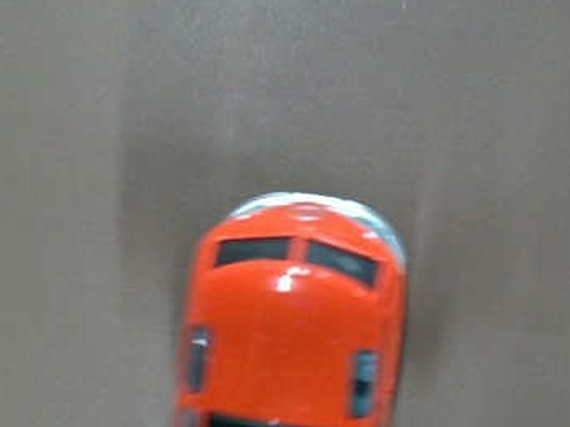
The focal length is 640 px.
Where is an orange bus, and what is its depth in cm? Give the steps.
Position in the image: (289, 348)
Opposite edges: (176, 398), (390, 415)
Size in pixels = sqrt((390 - 176)^2 + (415 - 398)^2) = 215 px
Physical size ≈ 4.7 cm
Distance from the camera = focal length * physical size / size in pixels = 640 * 4.7 / 215 = 14.0 cm
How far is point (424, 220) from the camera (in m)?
0.171
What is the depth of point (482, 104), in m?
0.167
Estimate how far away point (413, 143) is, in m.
0.169
